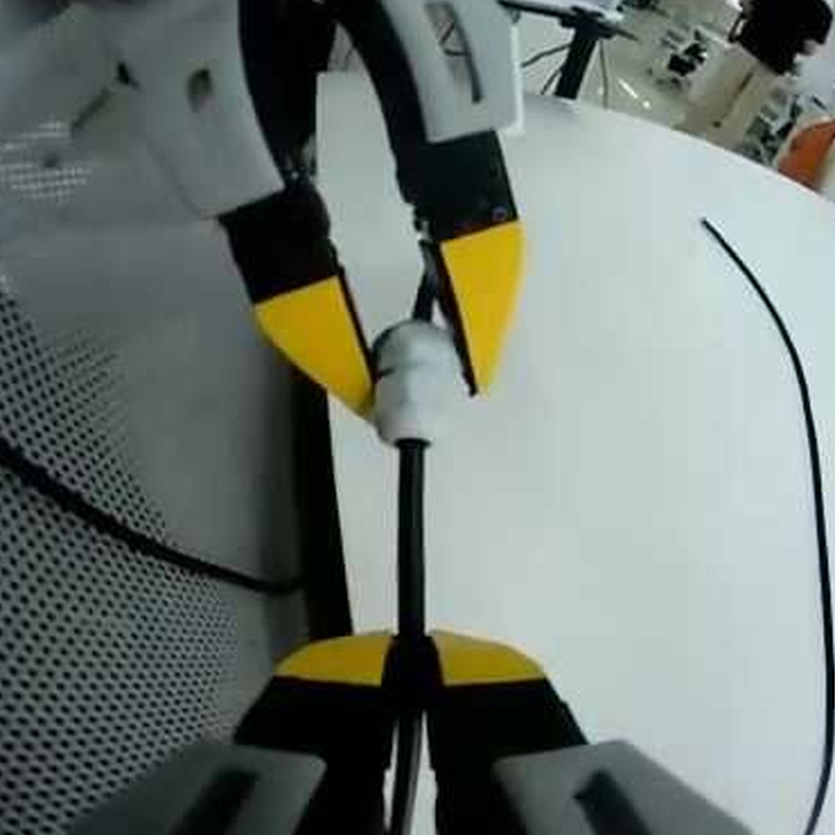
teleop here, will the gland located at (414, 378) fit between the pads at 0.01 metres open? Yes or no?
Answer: No.
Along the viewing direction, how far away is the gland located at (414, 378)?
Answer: 0.110 metres.
